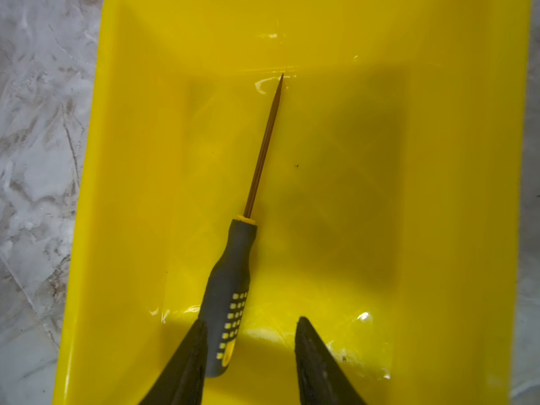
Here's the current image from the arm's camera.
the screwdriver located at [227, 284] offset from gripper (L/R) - 1.6cm to the left.
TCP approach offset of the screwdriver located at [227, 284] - 4.2cm.
